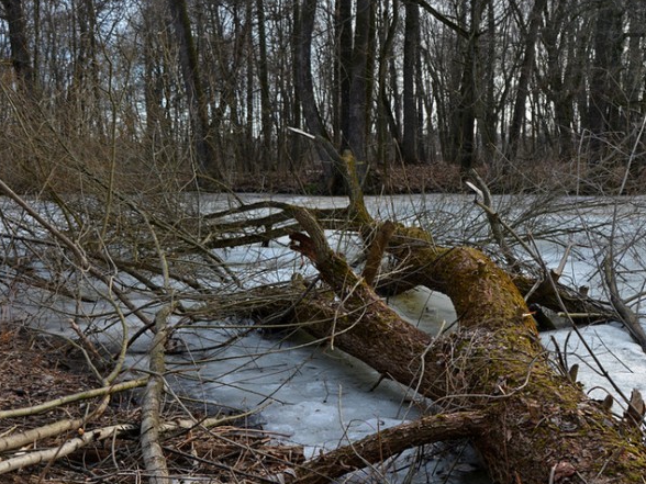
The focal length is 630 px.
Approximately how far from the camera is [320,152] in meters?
11.8

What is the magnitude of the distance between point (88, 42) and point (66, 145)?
1.84 m

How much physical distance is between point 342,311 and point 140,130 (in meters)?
3.03

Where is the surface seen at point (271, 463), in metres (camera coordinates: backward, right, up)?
(-2.97, -0.24, -1.05)

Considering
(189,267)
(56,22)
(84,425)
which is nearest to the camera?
(84,425)

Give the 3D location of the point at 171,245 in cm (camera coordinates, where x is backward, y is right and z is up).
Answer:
(-549, -129, -3)

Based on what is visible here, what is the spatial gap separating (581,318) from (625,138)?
5.32 feet

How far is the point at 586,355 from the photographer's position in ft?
13.7

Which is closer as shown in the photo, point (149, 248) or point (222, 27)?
point (149, 248)

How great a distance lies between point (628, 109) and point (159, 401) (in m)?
4.83

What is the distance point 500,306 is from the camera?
3632mm

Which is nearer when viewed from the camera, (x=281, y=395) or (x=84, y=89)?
(x=281, y=395)

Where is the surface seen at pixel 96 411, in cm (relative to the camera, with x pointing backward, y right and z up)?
(-259, -91, -68)

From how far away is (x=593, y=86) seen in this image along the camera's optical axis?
1378 centimetres

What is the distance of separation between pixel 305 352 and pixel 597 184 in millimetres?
3118

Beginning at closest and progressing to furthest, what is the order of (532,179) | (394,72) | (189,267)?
(189,267)
(532,179)
(394,72)

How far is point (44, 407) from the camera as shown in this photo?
2.49 meters

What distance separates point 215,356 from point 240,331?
15.4 inches

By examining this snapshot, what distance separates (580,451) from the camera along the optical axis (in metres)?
2.23

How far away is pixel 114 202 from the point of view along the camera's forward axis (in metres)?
5.25

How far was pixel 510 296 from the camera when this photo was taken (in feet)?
12.5

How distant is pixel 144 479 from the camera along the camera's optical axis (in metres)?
2.53

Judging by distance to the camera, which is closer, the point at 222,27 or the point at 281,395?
the point at 281,395
